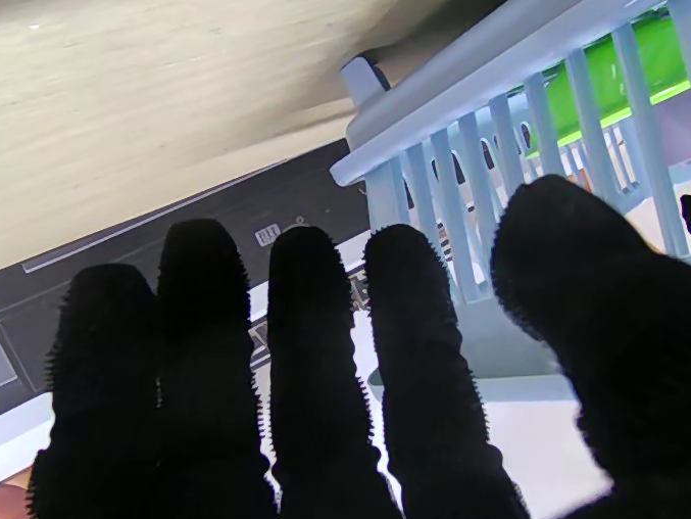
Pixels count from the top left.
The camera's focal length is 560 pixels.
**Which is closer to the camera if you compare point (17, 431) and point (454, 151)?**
Point (454, 151) sits closer.

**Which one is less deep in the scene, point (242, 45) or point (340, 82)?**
That would be point (242, 45).

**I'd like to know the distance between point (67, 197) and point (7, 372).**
About 21.8 centimetres.

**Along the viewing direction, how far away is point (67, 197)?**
That's 34.3 centimetres.

